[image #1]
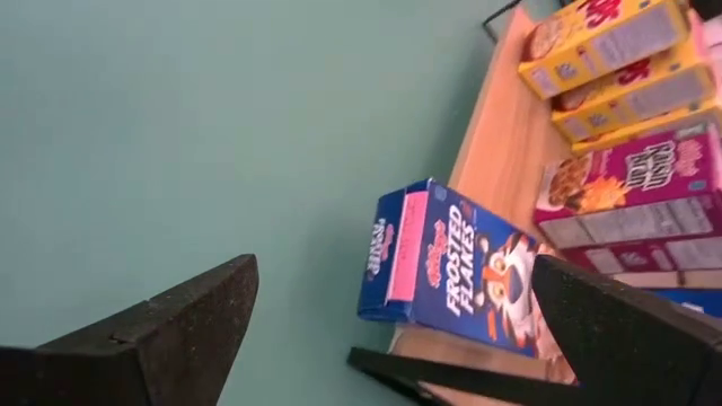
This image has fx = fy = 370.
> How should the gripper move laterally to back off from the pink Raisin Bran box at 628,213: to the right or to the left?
Left.
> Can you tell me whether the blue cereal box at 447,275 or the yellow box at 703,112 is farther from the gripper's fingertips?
The yellow box.
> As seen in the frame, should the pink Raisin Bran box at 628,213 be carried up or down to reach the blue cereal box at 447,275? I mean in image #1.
Down.
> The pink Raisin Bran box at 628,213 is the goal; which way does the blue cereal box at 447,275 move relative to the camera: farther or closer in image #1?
Farther.
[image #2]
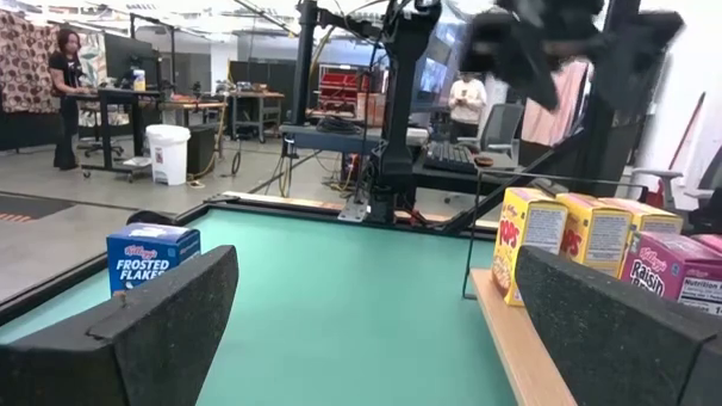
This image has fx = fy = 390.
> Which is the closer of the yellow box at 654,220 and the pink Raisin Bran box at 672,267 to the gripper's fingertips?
The pink Raisin Bran box.
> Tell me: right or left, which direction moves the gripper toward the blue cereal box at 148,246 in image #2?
Left.
